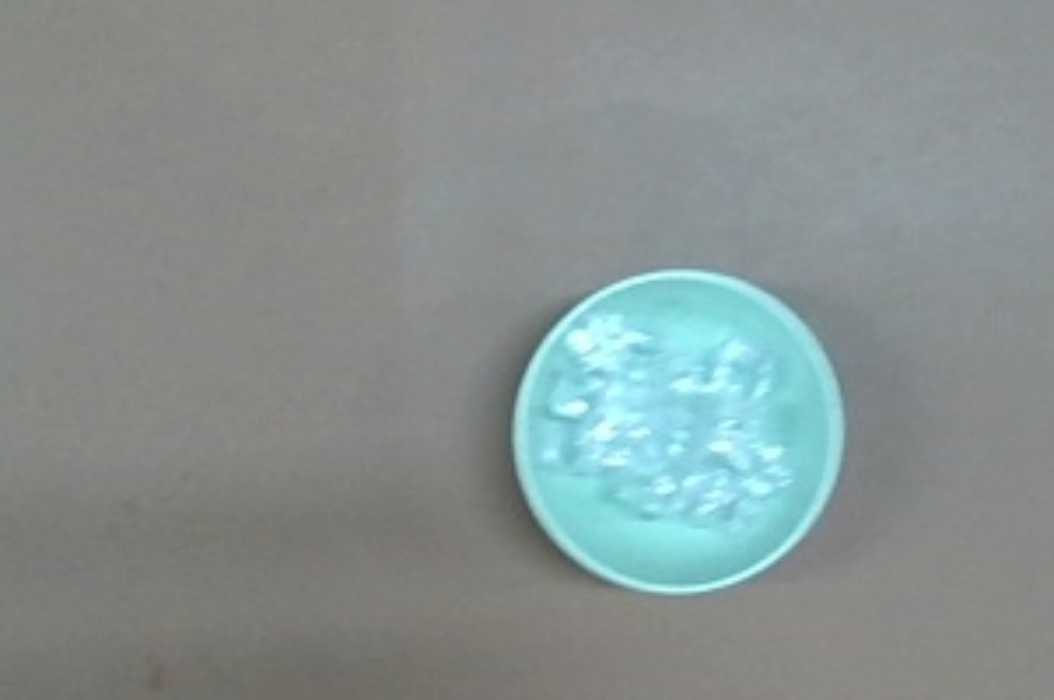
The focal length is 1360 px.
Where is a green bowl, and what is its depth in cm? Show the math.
Pixel: (691, 309)
Edge pixels: (562, 547), (794, 315)
Span in the image = √((794 − 562)² + (547 − 315)²) = 328 px
Physical span ≈ 13.9 cm
Distance from the camera = focal length × physical span / span in the image = 1360 × 13.9 / 328 = 57.6 cm
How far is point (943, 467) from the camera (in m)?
0.620
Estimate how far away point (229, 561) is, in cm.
61.7
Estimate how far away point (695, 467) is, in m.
0.595
